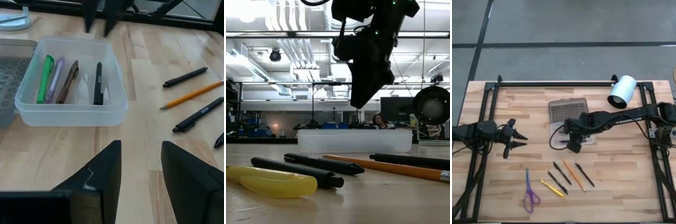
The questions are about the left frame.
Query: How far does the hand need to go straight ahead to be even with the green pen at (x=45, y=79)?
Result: 0.226 meters
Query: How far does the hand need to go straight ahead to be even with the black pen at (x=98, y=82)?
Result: 0.240 meters
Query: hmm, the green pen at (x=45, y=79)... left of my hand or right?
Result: left
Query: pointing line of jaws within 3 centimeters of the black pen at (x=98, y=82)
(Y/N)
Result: N
